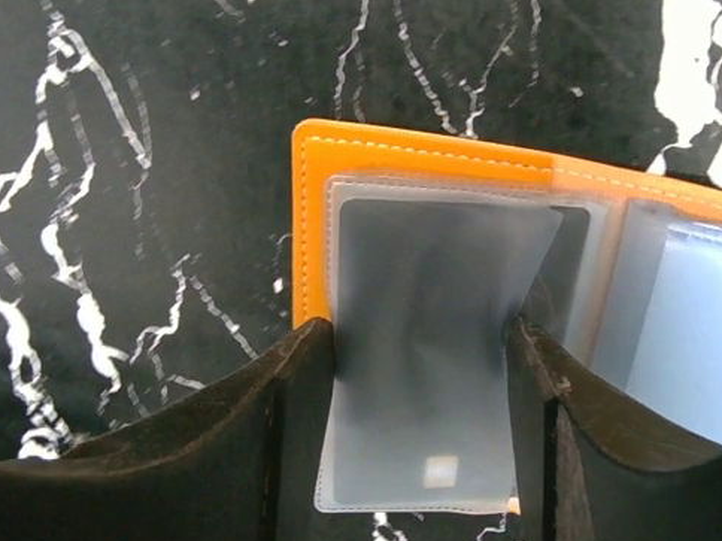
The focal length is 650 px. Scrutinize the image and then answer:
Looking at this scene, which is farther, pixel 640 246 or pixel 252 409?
pixel 640 246

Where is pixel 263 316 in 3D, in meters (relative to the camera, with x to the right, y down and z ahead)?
(-0.026, 0.013, 0.186)

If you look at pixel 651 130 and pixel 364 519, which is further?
pixel 364 519

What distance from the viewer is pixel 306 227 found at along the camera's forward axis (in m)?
0.166

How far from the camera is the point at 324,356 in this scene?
14.0 centimetres

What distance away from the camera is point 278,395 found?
10.3cm

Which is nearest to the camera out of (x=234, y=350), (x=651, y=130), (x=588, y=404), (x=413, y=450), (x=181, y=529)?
(x=181, y=529)

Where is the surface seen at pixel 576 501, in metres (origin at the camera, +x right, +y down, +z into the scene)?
(0.025, 0.027, 0.073)

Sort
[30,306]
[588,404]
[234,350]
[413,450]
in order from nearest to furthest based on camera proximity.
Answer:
[588,404]
[413,450]
[234,350]
[30,306]

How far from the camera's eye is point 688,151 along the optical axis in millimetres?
123

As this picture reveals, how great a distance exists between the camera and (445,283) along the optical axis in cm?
14.3

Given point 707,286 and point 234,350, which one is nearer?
point 707,286

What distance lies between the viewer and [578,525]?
0.236 feet

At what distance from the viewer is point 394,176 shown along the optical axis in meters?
0.146

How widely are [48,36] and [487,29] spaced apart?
11.3 centimetres

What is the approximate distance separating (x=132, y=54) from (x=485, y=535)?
0.164 metres

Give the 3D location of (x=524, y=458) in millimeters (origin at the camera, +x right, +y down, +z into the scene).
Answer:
(31, 35, 118)

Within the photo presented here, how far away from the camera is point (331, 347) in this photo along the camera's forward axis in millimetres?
148

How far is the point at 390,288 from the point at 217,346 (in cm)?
7.4

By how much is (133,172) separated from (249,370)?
0.298 ft

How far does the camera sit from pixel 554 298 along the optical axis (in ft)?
0.466

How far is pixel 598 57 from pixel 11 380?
0.728 feet

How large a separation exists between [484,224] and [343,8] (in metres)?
0.055
